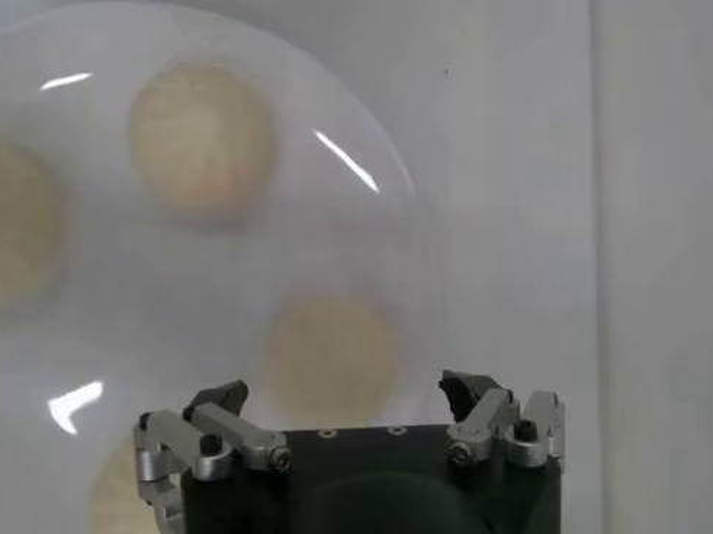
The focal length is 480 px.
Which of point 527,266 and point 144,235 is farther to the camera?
point 527,266

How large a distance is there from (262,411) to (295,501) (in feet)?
0.50

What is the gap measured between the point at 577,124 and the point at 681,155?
113mm

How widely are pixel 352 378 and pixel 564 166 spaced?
257 millimetres

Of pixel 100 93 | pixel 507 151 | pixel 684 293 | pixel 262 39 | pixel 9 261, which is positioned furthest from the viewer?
pixel 684 293

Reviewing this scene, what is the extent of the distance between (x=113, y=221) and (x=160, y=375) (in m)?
0.09

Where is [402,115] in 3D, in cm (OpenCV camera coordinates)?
(3.3, -10.9, 34.9)

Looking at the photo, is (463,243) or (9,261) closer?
(9,261)

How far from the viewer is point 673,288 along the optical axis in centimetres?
43.0

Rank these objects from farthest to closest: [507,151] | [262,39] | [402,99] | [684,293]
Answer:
[684,293], [507,151], [402,99], [262,39]

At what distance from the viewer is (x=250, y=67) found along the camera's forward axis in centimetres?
28.3

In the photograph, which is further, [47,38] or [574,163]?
[574,163]

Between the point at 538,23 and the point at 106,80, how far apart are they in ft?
1.14

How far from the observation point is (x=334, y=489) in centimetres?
13.3

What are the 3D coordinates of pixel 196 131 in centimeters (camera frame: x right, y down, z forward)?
(-9.3, -7.9, 27.2)

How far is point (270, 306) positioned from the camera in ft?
0.94

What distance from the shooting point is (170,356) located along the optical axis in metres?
0.26

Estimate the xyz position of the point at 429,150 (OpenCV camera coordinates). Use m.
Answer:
(0.052, -0.085, 0.356)

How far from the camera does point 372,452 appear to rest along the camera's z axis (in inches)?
5.90

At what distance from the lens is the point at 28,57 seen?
0.23m

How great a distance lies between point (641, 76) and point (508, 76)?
14.2 cm

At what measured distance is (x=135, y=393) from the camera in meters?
0.25

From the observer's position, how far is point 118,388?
246 millimetres
